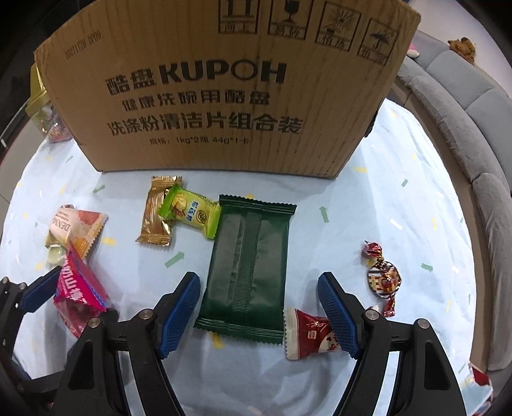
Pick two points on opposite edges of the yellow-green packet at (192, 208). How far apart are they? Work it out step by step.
True size ≈ 2.1 cm
Opposite edges: (186, 223), (199, 194)
Size in the image = √((199 − 186)² + (223 − 194)²) = 32 px
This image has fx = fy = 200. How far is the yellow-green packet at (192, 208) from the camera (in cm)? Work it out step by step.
Distance = focal length × true size / size in the image = 200 × 2.1 / 32 = 13.1 cm
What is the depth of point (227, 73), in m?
0.08
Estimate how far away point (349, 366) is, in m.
0.10
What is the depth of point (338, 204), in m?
0.15
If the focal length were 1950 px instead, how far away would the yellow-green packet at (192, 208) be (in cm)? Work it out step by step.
Distance = focal length × true size / size in the image = 1950 × 2.1 / 32 = 128.0 cm
